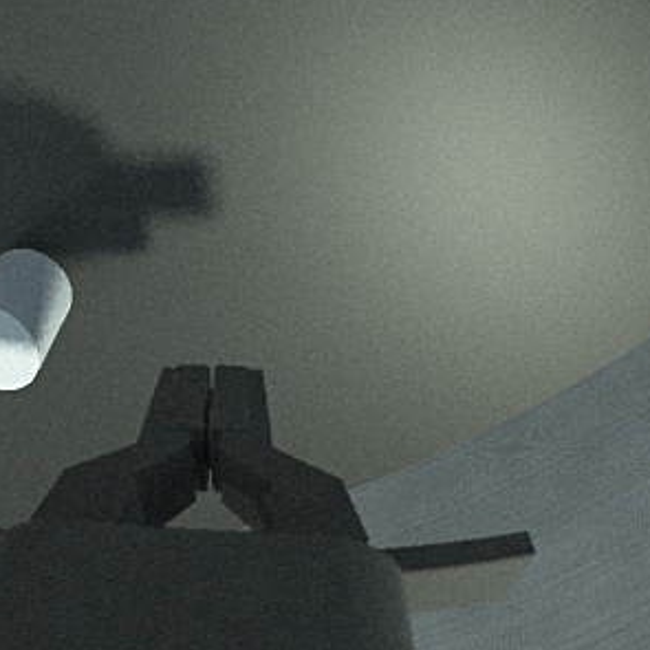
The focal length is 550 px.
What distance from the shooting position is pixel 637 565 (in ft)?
1.469

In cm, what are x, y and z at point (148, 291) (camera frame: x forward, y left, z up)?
(18.9, 6.3, 1.1)

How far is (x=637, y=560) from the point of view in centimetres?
45.1

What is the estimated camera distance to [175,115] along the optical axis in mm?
155

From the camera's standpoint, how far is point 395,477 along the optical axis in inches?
27.00

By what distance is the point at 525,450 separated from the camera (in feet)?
2.035

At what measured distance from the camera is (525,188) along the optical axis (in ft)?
0.605

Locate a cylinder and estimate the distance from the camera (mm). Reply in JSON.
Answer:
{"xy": [9, 320], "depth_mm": 145}

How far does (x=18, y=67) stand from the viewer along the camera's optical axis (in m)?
0.138

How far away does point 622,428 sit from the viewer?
0.569 meters
